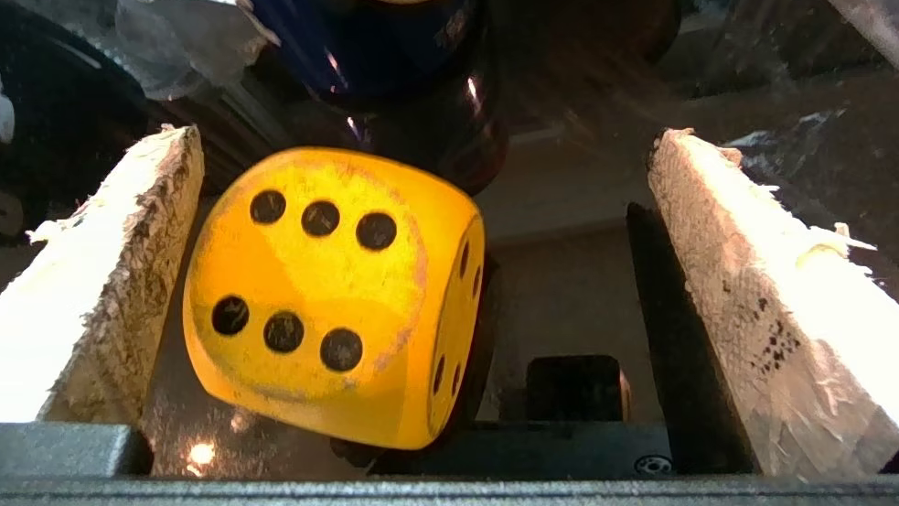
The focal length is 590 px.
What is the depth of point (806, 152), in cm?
13.7
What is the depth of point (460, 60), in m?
0.174
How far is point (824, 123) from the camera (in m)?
0.138
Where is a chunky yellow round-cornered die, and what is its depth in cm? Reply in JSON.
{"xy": [331, 292], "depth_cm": 9.7}
